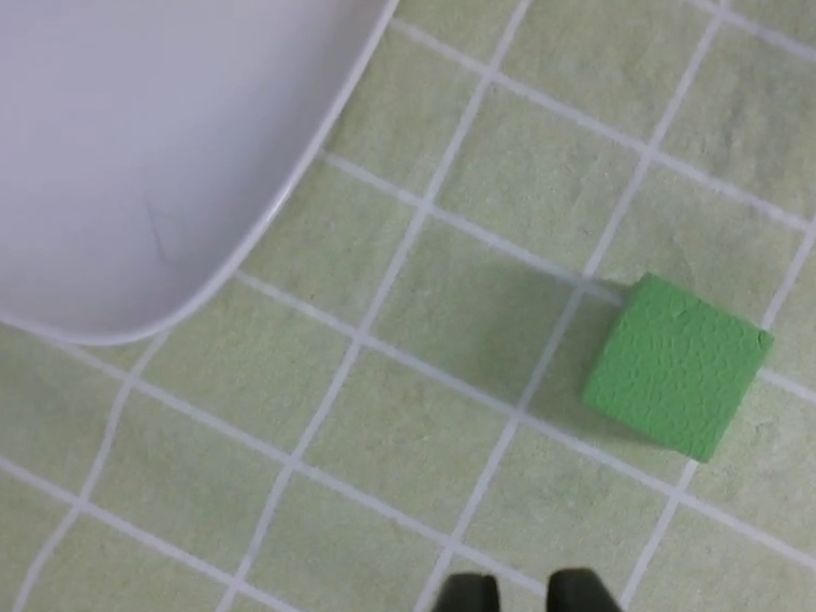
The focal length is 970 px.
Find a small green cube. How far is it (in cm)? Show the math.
Location: (683, 353)
Edges: (642, 434), (708, 303)
Size in pixels = √((708 − 642)² + (434 − 303)²) = 147 px
Physical size ≈ 3.5 cm
Distance from the camera = focal length × physical size ÷ size in pixels = 970 × 3.5 ÷ 147 = 23.1 cm
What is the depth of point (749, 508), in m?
0.27
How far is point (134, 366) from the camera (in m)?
0.27
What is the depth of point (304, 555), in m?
0.27
